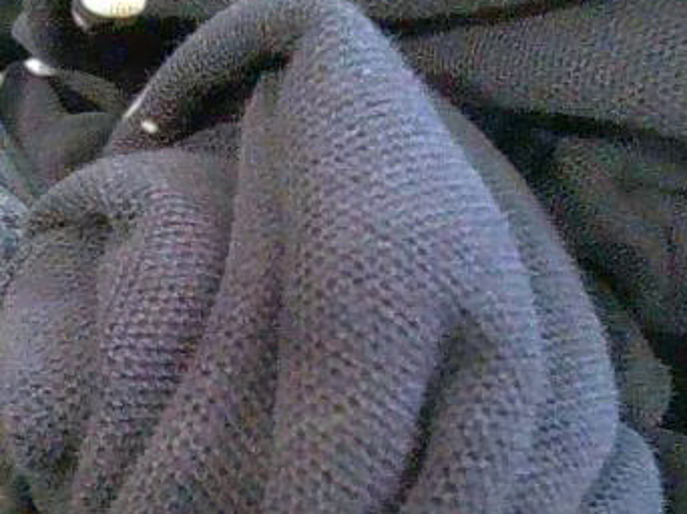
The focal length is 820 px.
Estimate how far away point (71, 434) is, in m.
0.066
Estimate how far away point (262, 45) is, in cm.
6.9
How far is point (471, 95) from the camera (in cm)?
8.3
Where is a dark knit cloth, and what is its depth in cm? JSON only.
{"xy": [344, 486], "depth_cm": 5.6}
